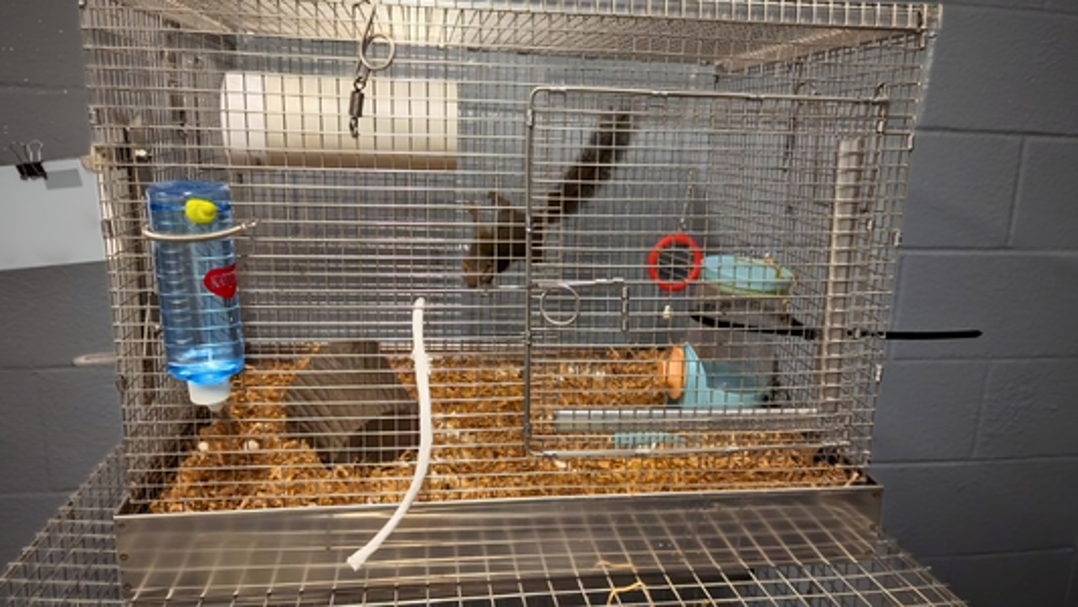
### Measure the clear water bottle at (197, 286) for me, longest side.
17.7 cm

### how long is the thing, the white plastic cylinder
19.6 cm

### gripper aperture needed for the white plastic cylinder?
7.4 cm

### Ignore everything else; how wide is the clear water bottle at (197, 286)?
6.0 cm

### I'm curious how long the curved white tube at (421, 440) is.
21.4 cm

